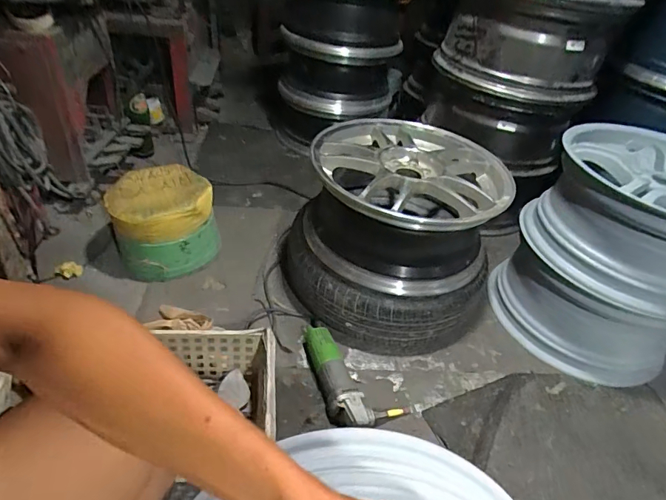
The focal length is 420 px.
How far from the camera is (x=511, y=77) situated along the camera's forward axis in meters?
1.166

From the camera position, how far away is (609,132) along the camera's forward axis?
104.4cm

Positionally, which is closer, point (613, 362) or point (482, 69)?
point (613, 362)

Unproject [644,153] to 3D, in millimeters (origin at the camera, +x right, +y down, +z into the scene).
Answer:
(727, -225, 983)

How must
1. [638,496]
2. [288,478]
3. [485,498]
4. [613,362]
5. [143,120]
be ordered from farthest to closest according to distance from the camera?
[143,120]
[613,362]
[638,496]
[485,498]
[288,478]

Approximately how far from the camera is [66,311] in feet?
0.948

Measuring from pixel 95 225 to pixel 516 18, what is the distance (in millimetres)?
1273

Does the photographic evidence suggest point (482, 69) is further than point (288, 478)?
Yes

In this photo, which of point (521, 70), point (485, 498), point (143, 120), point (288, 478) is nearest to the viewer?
point (288, 478)

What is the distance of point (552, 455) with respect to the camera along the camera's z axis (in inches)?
32.74

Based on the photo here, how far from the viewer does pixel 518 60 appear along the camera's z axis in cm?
113.8

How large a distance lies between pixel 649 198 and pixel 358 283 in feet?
1.927

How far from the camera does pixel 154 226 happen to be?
0.985 m

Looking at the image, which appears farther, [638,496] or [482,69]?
[482,69]

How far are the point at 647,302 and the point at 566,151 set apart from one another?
37.3 centimetres

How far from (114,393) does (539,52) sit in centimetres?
124.8

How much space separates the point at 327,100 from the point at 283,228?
607mm

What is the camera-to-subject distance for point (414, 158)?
1.031m

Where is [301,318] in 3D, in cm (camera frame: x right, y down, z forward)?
(-7.6, 16.6, 102.4)

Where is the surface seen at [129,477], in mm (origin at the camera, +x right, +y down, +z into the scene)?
(-172, 192, 356)

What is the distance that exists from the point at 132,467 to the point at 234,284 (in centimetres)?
73.1

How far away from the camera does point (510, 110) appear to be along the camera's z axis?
3.889ft

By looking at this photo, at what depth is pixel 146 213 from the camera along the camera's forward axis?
0.974m
